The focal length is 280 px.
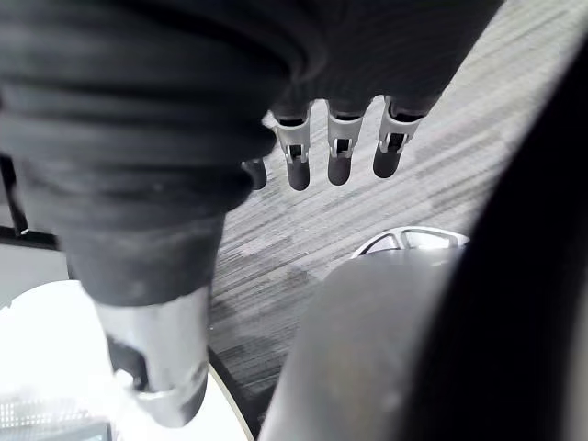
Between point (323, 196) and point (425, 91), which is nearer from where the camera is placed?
point (425, 91)

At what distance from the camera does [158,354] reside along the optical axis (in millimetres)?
71

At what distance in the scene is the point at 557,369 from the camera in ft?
0.436

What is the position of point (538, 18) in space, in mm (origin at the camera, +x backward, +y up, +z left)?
(-604, 480, -569)

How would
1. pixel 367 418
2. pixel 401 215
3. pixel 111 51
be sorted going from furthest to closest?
pixel 401 215 → pixel 367 418 → pixel 111 51

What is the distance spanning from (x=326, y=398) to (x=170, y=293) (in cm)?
11.7

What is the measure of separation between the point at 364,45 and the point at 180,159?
2.00 inches

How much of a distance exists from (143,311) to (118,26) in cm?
5.4

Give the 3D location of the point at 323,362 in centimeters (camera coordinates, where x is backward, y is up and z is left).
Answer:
(-16.2, -7.7, -2.2)

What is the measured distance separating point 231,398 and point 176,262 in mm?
275

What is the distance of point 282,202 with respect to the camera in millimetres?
752

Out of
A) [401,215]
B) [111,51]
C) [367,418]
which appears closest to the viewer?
[111,51]

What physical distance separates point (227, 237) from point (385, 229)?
42.8cm

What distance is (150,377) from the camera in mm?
73

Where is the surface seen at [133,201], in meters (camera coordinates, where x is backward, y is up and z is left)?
(-0.052, 0.006, 0.029)

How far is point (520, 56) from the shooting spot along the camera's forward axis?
612mm

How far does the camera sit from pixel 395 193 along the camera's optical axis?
0.676 meters

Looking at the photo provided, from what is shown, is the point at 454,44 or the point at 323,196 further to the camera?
the point at 323,196

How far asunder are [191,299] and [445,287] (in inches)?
6.42

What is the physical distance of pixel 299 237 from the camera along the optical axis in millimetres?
743

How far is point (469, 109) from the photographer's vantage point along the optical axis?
2.074 feet

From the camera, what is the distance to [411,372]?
0.144 meters

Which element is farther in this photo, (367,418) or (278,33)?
(367,418)
